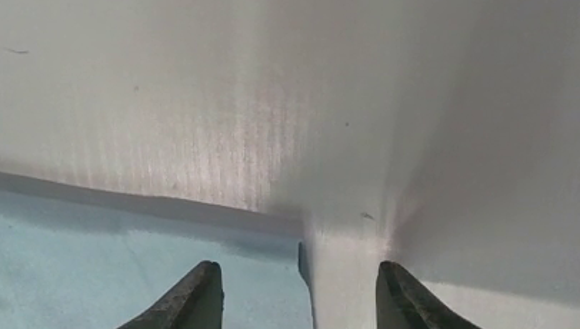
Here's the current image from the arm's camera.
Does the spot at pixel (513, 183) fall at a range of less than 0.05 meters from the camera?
no
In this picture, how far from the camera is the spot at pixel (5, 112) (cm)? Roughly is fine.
18 centimeters or so.
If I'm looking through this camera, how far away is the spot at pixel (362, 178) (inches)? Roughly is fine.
6 inches or so.
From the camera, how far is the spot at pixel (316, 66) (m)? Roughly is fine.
Maybe 0.14 meters.
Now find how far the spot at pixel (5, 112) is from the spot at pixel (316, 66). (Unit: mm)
roughly 95 millimeters
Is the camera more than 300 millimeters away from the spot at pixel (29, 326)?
no
